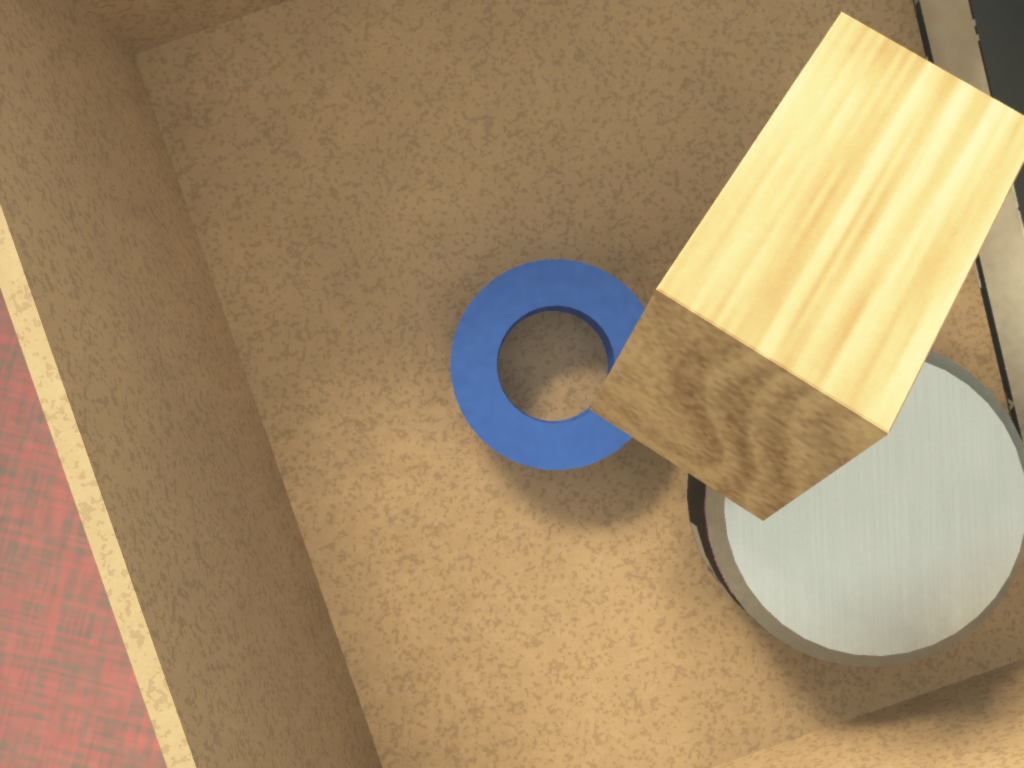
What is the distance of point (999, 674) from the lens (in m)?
0.277

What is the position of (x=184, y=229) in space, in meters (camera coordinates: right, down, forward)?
(-0.091, -0.043, 0.270)

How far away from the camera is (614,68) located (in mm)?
282

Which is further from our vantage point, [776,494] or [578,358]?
[578,358]

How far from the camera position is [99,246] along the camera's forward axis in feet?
0.666

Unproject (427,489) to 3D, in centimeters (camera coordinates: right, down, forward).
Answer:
(-2.5, 3.1, 28.2)

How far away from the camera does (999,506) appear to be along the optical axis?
247 mm

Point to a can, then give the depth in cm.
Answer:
(884, 533), 24.7 cm

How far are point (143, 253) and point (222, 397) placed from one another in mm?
43

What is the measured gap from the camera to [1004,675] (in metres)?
0.276

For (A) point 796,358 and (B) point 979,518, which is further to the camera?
(B) point 979,518

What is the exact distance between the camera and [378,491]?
0.924 ft

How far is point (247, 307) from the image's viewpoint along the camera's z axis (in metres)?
0.282

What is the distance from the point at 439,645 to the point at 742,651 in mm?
88

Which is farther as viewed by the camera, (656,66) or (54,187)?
(656,66)

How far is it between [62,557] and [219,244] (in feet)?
0.337

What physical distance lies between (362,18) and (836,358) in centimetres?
17.9

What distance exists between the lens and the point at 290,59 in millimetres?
282
